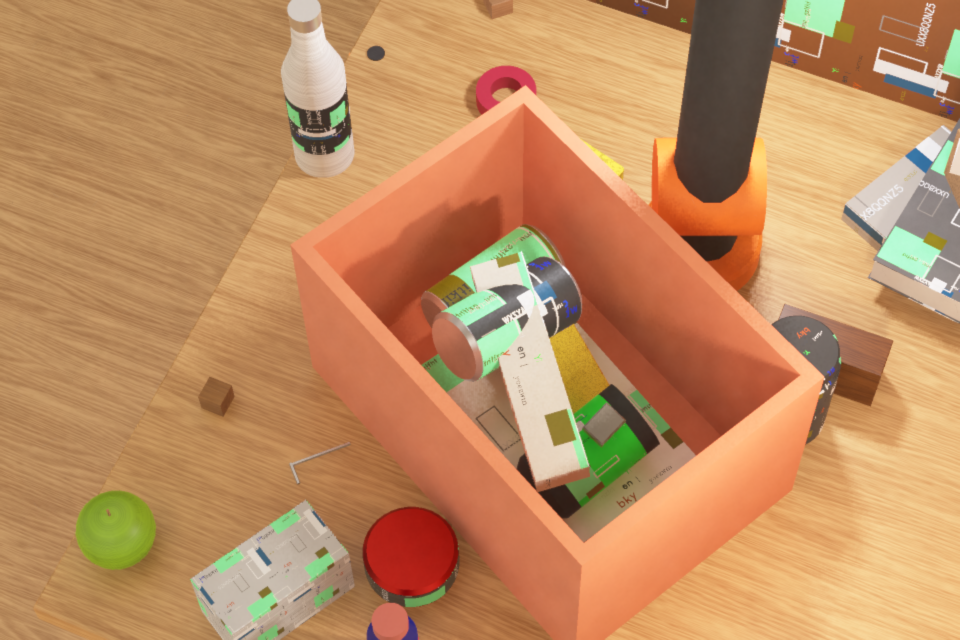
The can at (504, 318) appears at a camera distance of 1.71 metres.
From where the picture was taken, the hex key at (312, 457) is about 1.86 metres away.
The box at (536, 387) is at a depth of 1.71 metres.
Looking through the camera, the point at (444, 569) is about 1.77 metres away.
In camera coordinates, the point at (37, 179) has a depth of 3.09 metres.
The depth of the point at (525, 71) minus the depth of the block at (603, 424) comes out to 0.32 metres.
The range from the camera to the point at (733, 248) is 1.93 metres.
The segment joining the can at (504, 318) and the block at (603, 424) has a length of 0.13 metres.
